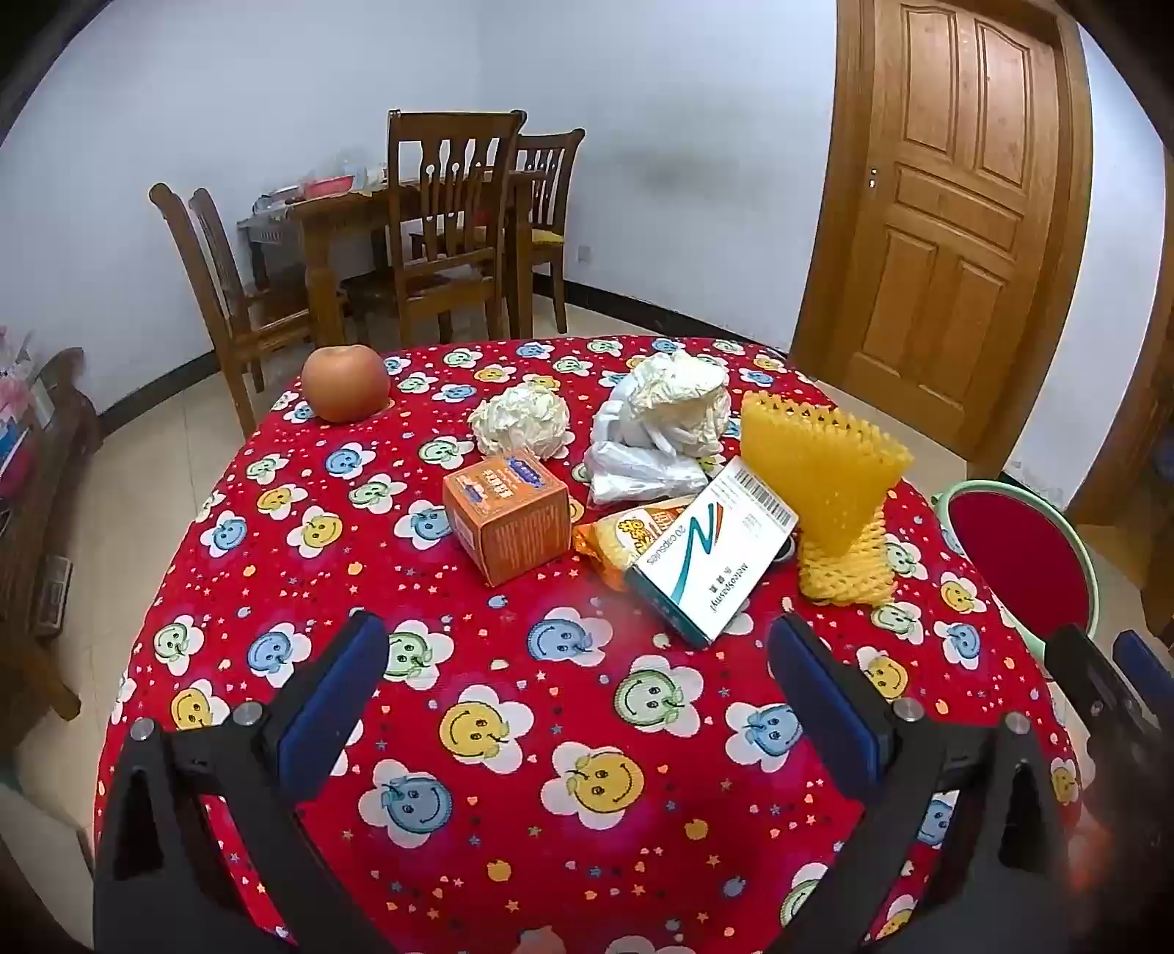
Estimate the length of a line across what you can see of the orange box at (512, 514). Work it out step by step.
Physical span: about 6.1 cm
Edges: (486, 458), (538, 567)
Span in pixels = sqrt((538 - 486)^2 + (567 - 458)^2) = 121 px
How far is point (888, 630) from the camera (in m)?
0.193
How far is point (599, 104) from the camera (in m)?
1.530
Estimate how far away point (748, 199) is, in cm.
139.7
